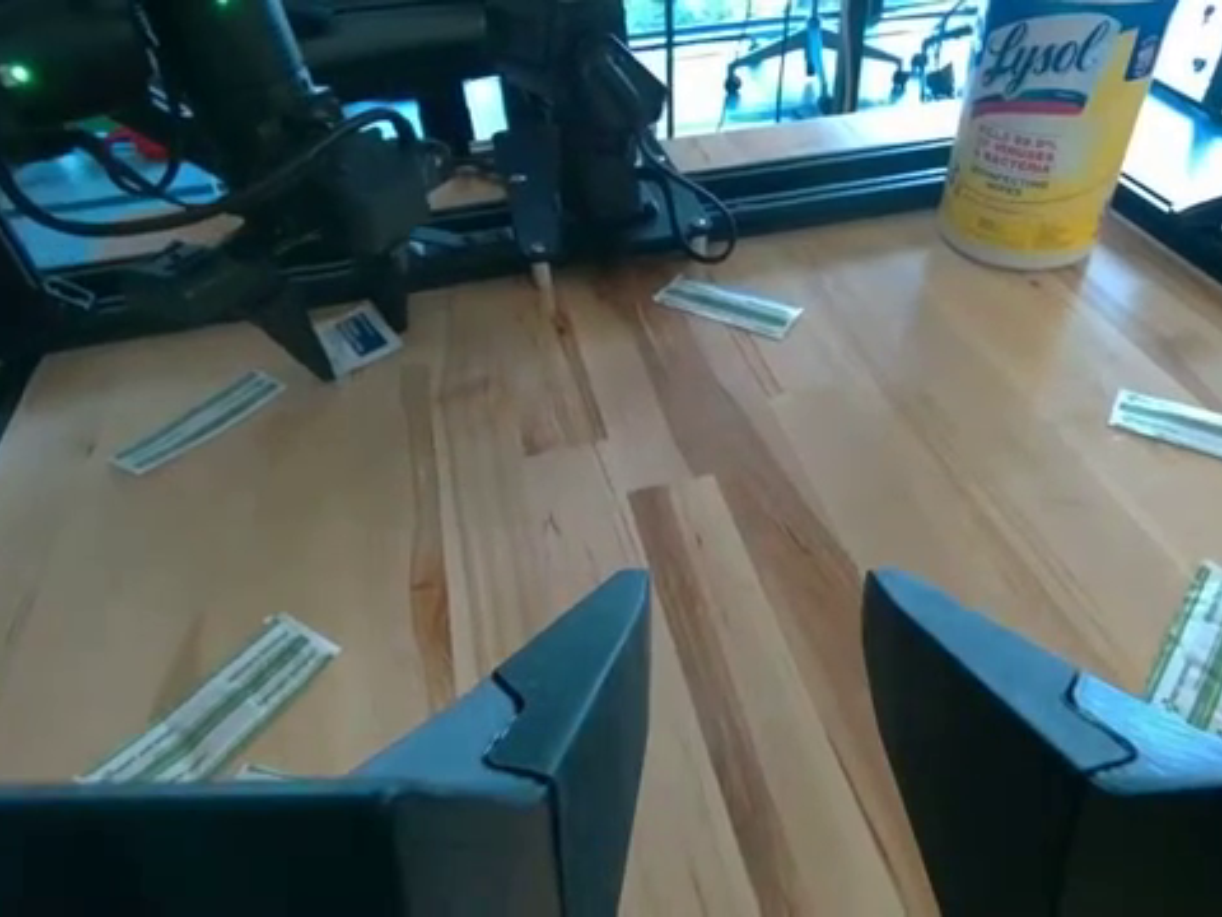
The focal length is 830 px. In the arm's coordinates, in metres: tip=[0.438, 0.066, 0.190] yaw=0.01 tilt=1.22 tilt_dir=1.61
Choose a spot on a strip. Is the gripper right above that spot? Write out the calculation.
Strip: at (179, 752)
Going straight down, the gripper lands: below the image
Gap right in the image ≈ -0.217 m
Gap up in the image ≈ 0.088 m
Image right, in the arm's axes = (cos(yaw), sin(yaw)) = (cos(0.01), sin(0.01)) = (1.000, 0.010)
Image up, in the arm's axes = (-sin(yaw), cos(yaw)) = (-0.010, 1.000)
Move = gap right × image right + gap up × image up = -0.217 × (1.000, 0.010) + 0.088 × (-0.010, 1.000) = (-0.218, 0.086) m
Target = tip + move = (0.438, 0.066) + (-0.218, 0.086) = (0.220, 0.152) m
Distance to move = √((-0.218)² + 0.086²) = 0.234 m
Lined up (within 0.02 m)? 0.234 ≥ 0.02, so no
